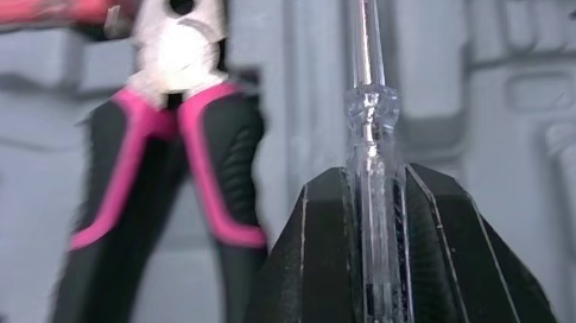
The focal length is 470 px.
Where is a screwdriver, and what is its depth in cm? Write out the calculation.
Pixel: (368, 107)
Endpoints: (347, 170), (403, 166)
Apparent size = √((403 − 347)² + (170 − 166)²) = 56 px
True size ≈ 1.3 cm
Distance = focal length × true size ÷ apparent size = 470 × 1.3 ÷ 56 = 10.9 cm
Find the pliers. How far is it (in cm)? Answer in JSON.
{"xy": [181, 37], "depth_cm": 13.2}
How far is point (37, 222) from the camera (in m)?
0.14
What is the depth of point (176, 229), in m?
0.13
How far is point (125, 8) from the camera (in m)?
0.14
